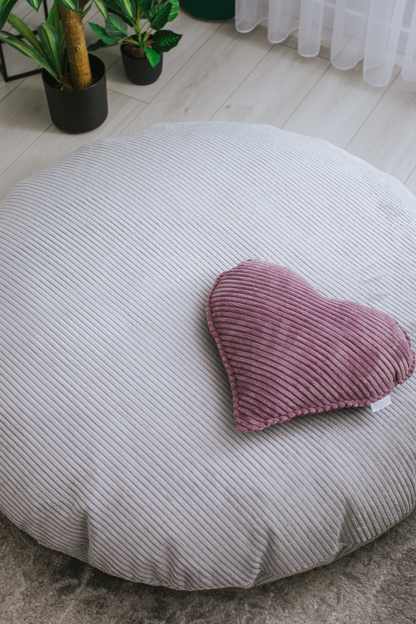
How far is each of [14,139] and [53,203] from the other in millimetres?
670

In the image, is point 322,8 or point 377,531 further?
point 322,8

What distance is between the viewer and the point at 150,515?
4.68ft

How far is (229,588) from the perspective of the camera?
5.22 ft

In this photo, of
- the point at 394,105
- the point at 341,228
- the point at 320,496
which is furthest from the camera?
the point at 394,105

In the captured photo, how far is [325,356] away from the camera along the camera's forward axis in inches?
56.4

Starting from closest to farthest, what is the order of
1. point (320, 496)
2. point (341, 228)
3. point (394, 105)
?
point (320, 496) < point (341, 228) < point (394, 105)

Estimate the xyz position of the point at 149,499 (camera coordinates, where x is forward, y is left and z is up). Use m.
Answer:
(1.43, 0.10, -0.33)

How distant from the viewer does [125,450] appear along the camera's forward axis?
1459 millimetres

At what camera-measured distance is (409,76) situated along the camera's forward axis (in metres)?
2.46

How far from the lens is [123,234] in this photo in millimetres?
1712

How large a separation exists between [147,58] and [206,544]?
153cm

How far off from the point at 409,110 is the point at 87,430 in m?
1.51

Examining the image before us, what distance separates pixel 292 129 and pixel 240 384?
3.82ft

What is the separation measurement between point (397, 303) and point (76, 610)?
865 mm

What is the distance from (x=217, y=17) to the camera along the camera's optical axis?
2.68m

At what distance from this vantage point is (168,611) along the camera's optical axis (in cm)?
156

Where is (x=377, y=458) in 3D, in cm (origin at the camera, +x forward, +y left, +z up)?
(148, -30, -26)

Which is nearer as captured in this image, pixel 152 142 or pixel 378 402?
pixel 378 402

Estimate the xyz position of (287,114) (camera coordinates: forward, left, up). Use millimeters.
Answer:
(2436, -238, 597)

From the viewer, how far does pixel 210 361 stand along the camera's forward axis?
5.03ft

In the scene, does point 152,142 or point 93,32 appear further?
point 93,32

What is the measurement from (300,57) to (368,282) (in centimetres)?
121
